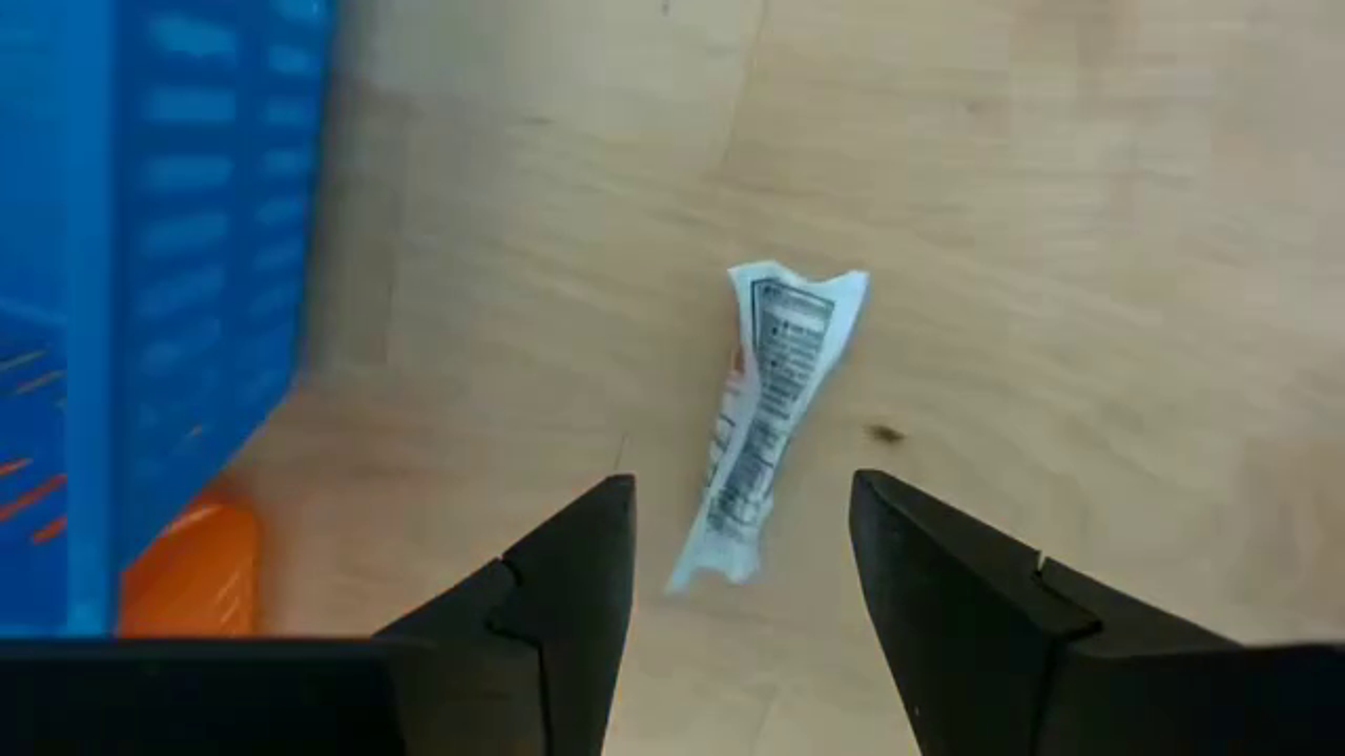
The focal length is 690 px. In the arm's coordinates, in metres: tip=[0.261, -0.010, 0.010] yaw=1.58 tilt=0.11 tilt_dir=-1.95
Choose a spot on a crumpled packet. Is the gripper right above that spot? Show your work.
Crumpled packet: pixel (761, 421)
Where the gripper would land: (739, 465)
Gap right in the picture ≈ 0.004 m
Gap up in the picture ≈ 0.008 m
Picture right, in the arm's axes = (cos(yaw), sin(yaw)) = (cos(1.58), sin(1.58)) = (-0.009, 1.000)
Picture up, in the arm's axes = (-sin(yaw), cos(yaw)) = (-1.000, -0.009)
Move = gap right × picture right + gap up × picture up = 0.004 × (-0.009, 1.000) + 0.008 × (-1.000, -0.009) = (-0.008, 0.004) m
Goal = tip + move = (0.261, -0.010) + (-0.008, 0.004) = (0.253, -0.006) m
Distance to move = √((-0.008)² + 0.004²) = 0.009 m
Lined up (within 0.02 m)? 0.009 < 0.02, so yes
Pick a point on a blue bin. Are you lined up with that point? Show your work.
Blue bin: pixel (146, 274)
Where the gripper would land: (739, 465)
Gap right in the picture ≈ -0.064 m
Gap up in the picture ≈ 0.040 m
Picture right, in the arm's axes = (cos(yaw), sin(yaw)) = (cos(1.58), sin(1.58)) = (-0.009, 1.000)
Picture up, in the arm's axes = (-sin(yaw), cos(yaw)) = (-1.000, -0.009)
Move = gap right × picture right + gap up × picture up = -0.064 × (-0.009, 1.000) + 0.040 × (-1.000, -0.009) = (-0.039, -0.064) m
Goal = tip + move = (0.261, -0.010) + (-0.039, -0.064) = (0.222, -0.074) m
Distance to move = √((-0.039)² + (-0.064)²) = 0.075 m
Lined up (within 0.02 m)? 0.075 ≥ 0.02, so no
